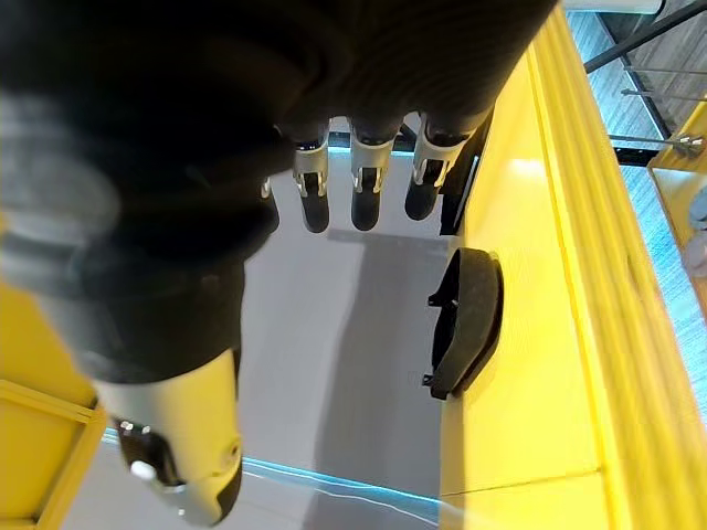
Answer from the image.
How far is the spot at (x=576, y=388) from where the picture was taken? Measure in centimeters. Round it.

21 cm.

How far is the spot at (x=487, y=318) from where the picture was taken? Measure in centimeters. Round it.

38 cm.

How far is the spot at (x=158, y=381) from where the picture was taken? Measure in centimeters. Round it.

7 cm.

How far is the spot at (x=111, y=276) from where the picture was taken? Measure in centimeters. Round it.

5 cm.

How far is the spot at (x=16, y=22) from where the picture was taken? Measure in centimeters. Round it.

4 cm.

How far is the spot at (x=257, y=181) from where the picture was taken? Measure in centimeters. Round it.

6 cm.

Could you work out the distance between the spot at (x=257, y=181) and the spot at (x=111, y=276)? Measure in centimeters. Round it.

I get 3 cm.

